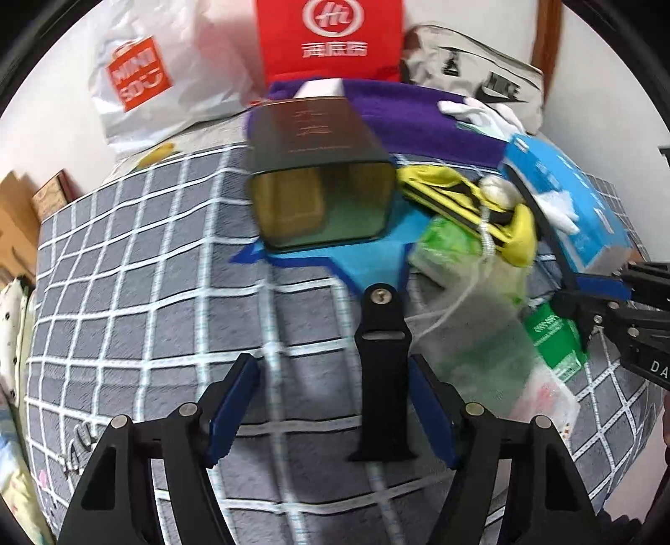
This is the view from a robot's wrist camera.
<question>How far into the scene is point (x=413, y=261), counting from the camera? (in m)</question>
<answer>0.149</answer>
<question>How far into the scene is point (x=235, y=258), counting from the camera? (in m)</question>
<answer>0.154</answer>
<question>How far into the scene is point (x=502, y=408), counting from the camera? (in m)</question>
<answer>0.099</answer>
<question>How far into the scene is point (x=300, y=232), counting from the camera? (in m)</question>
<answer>0.151</answer>
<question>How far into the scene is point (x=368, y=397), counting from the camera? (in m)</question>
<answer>0.106</answer>
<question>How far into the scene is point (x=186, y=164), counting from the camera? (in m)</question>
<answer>0.200</answer>
